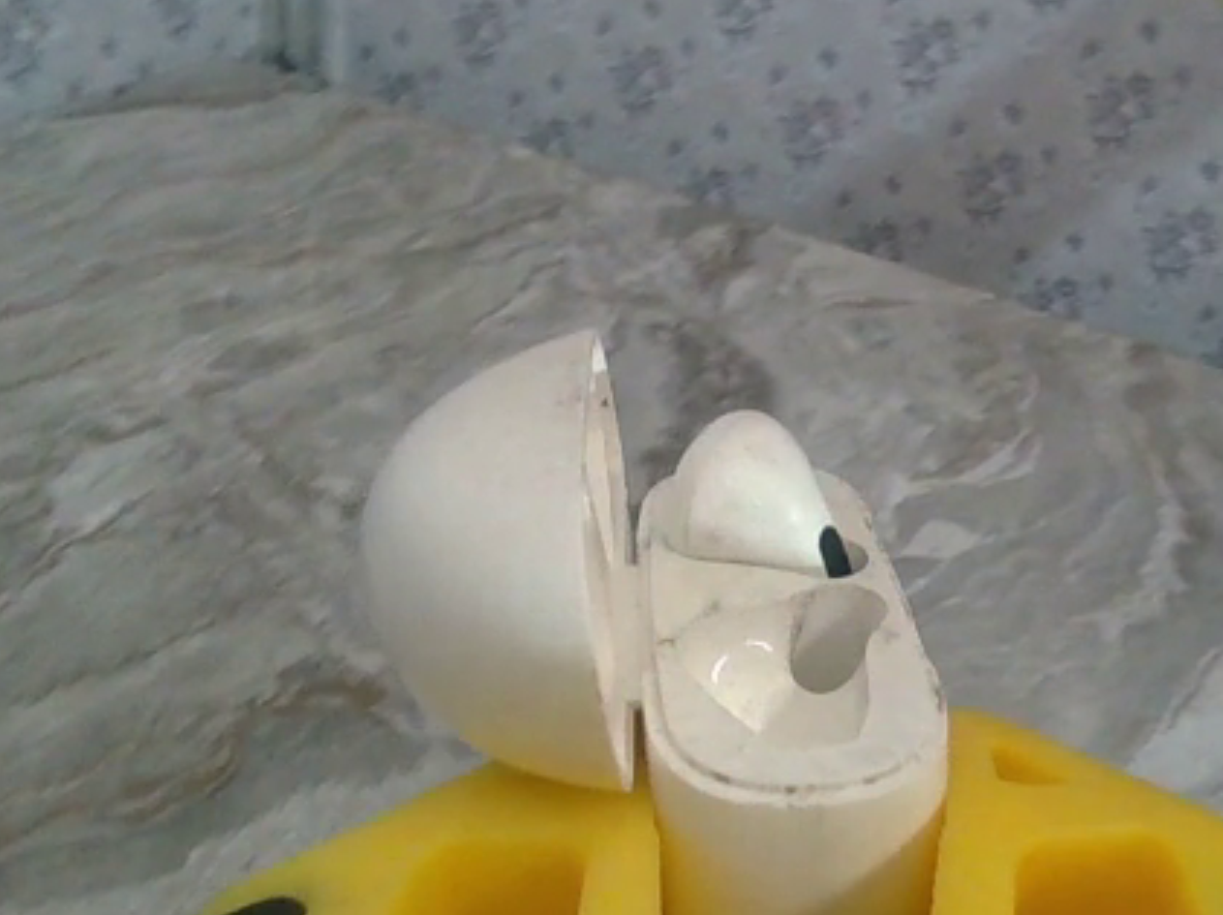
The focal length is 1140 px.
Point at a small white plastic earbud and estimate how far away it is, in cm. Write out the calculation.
Location: (745, 489)
Endpoints: (674, 479), (824, 498)
Apparent size = sqrt((824 - 674)^2 + (498 - 479)^2) = 151 px
Real size: about 1.2 cm
Distance = focal length * real size / apparent size = 1140 * 1.2 / 151 = 9.1 cm
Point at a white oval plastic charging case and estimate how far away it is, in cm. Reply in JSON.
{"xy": [544, 631], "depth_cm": 6.5}
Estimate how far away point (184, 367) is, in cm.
43.6
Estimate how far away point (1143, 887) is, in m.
0.068
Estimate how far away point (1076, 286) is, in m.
0.700
